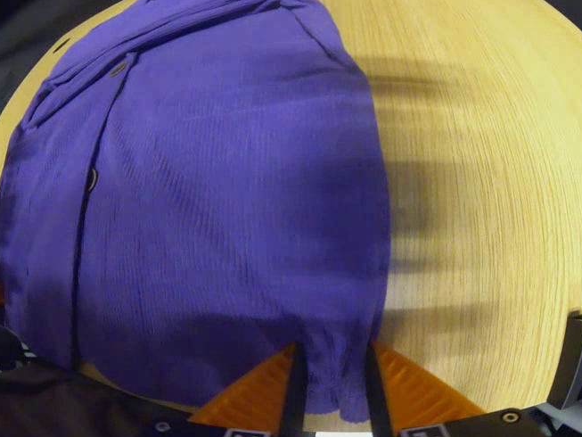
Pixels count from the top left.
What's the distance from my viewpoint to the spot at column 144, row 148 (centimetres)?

~15.4 centimetres

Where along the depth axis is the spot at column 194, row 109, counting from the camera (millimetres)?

~155 millimetres

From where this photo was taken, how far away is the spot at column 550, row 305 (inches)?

~4.1 inches

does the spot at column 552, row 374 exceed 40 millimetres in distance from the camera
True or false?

true

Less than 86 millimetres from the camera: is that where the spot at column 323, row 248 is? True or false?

false

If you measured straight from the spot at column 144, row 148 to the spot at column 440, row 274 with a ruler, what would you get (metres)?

~0.181 metres

